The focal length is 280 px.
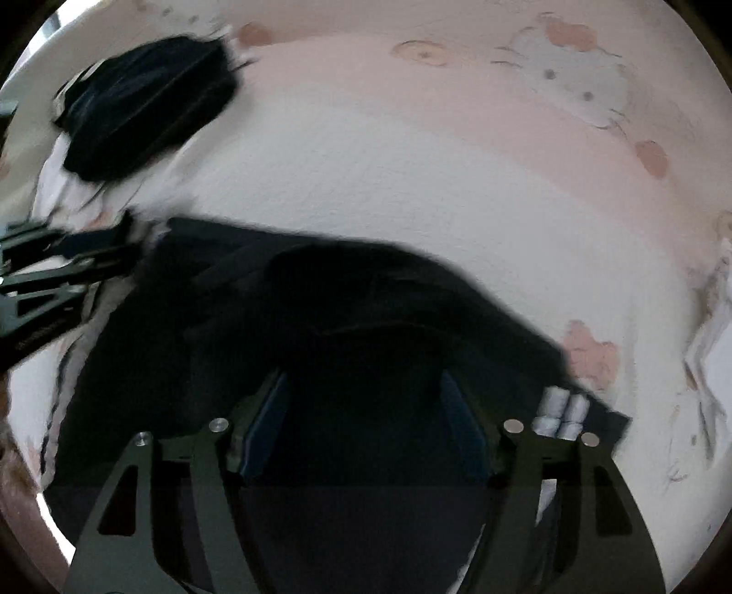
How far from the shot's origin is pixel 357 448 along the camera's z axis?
123mm

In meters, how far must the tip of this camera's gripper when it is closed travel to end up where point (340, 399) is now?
0.016

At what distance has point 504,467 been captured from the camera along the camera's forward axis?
6.2cm

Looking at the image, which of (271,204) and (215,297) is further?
(271,204)

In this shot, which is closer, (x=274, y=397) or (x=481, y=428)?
(x=481, y=428)

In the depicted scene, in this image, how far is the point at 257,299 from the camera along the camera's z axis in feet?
0.473

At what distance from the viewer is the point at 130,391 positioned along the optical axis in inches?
4.73

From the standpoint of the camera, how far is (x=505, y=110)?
0.274 metres

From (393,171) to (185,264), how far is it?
0.175 m

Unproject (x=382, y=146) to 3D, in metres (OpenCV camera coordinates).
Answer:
(0.016, -0.145, 0.227)

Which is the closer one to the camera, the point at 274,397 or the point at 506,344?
the point at 274,397

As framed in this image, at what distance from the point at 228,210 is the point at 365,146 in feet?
0.434

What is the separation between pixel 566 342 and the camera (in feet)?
0.553

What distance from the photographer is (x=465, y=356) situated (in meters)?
0.142

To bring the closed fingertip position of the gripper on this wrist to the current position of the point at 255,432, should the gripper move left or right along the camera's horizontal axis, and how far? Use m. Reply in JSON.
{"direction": "left", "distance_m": 0.036}

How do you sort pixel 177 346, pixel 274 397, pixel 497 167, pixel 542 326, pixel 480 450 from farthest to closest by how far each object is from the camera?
pixel 497 167 > pixel 542 326 > pixel 177 346 > pixel 274 397 > pixel 480 450

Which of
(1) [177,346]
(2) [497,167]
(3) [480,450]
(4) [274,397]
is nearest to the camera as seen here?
(3) [480,450]

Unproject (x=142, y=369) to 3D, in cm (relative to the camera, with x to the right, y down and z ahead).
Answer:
(-13.3, 3.8, 12.7)

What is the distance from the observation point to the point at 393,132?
0.237 m

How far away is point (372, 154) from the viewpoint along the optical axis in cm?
22.3

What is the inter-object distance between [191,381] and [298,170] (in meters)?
0.179

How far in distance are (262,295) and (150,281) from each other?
0.086m

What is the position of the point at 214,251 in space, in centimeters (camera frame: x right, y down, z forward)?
(-9.3, -3.3, 15.4)

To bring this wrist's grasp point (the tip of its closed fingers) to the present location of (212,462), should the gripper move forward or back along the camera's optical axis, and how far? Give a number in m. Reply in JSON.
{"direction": "back", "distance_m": 0.071}

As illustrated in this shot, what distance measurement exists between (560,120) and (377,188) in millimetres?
353

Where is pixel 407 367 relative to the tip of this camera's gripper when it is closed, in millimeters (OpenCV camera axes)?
(20, -5, 9)

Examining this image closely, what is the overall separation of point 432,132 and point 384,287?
0.195 meters
